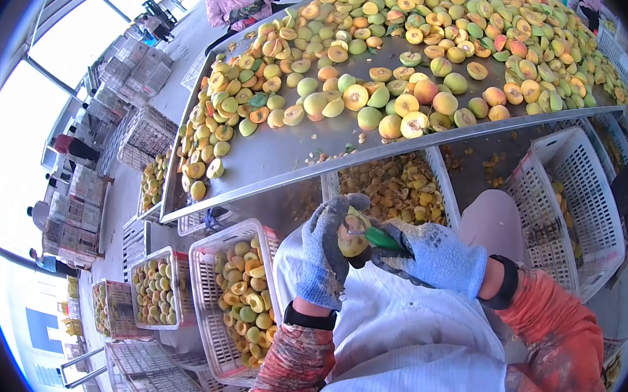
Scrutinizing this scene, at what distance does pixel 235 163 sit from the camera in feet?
2.209

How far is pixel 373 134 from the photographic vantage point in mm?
516

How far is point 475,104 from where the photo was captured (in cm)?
41.7

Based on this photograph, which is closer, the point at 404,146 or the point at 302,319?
the point at 302,319

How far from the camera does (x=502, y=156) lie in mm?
741

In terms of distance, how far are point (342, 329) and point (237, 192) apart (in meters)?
0.398

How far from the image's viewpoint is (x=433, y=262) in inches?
7.92

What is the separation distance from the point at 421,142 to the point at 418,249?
0.275 metres

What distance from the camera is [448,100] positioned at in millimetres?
410

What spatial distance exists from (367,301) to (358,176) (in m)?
0.468

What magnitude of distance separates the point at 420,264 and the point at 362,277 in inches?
9.06

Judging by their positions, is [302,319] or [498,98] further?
[498,98]

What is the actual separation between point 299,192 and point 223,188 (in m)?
0.421

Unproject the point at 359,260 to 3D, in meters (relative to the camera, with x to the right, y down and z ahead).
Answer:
(0.059, 0.084, 0.283)

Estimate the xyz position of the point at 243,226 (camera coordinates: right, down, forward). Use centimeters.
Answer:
(-22.7, 9.7, 70.6)

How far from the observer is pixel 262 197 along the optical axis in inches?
38.30

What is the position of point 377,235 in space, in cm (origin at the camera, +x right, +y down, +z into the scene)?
(7.4, 4.6, 25.6)

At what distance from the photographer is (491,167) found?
0.730 meters

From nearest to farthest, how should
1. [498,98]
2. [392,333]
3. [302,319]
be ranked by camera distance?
[302,319] < [392,333] < [498,98]

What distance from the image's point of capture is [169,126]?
1.390 metres

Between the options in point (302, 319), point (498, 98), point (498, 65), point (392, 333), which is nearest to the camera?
point (302, 319)

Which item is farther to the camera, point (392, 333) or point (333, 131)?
point (333, 131)

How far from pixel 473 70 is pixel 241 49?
115.8 cm
